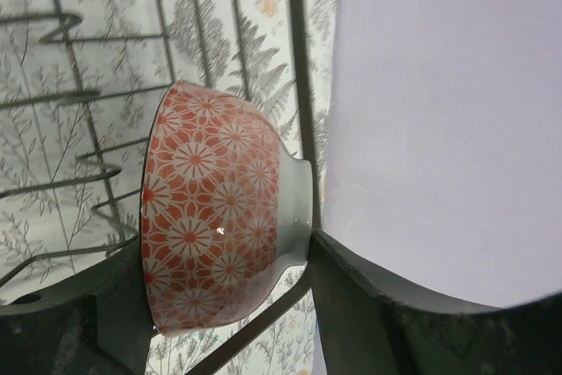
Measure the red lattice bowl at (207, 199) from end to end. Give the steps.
True size: about 8.4 cm
Endpoints: (226, 93), (226, 324)
Size in the image = 324 - 93 = 231 px
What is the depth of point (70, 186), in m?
0.213
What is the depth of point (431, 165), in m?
0.327
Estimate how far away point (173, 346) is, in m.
0.289
